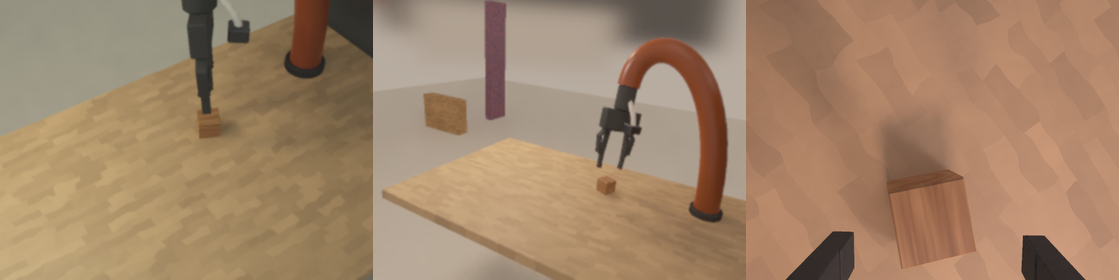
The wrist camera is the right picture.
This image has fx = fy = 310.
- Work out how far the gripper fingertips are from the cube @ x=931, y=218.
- The cube @ x=931, y=218 is 3.8 centimetres away.
